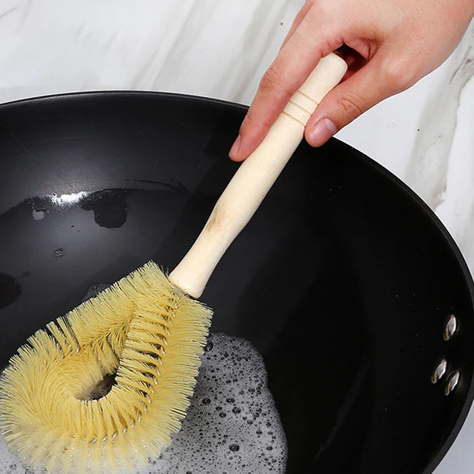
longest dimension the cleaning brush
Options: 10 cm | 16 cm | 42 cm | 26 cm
26 cm
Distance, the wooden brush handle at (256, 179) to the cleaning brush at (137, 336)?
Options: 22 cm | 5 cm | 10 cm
10 cm
